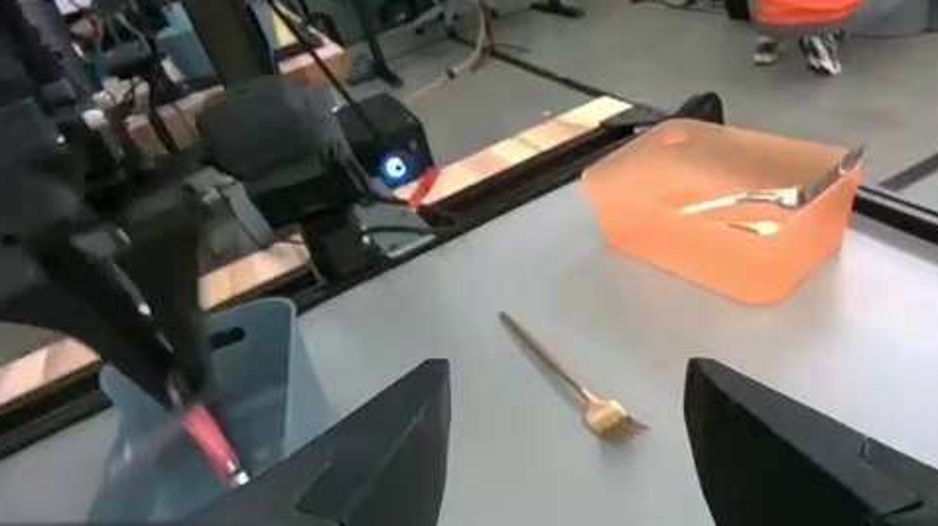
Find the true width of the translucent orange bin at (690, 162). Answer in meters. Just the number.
0.199
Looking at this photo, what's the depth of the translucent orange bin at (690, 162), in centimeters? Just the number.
57.7
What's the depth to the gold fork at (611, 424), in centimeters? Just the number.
39.5
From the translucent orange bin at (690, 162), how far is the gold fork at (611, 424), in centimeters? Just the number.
28.3
